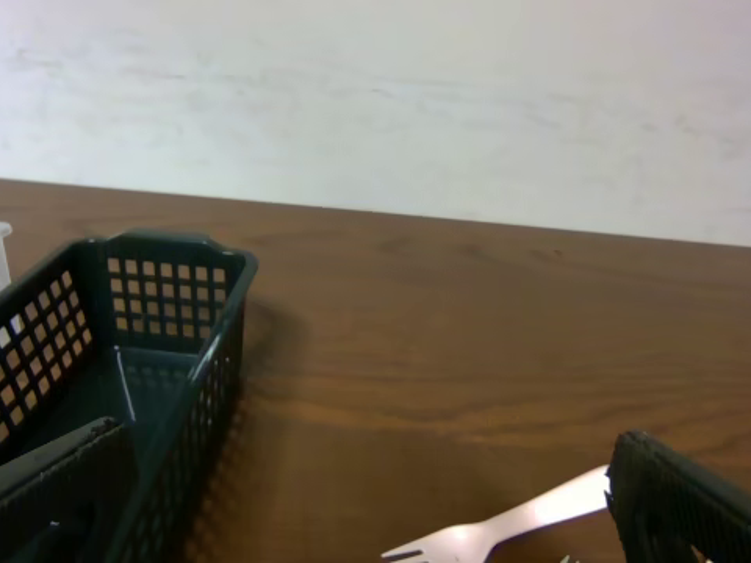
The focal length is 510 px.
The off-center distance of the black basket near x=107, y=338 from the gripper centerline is nineteen centimetres to the left.
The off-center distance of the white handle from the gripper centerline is twelve centimetres to the right.
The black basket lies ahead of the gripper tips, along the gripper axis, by twenty-four centimetres.
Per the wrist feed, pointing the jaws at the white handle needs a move down.
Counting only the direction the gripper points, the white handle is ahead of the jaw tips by fourteen centimetres.
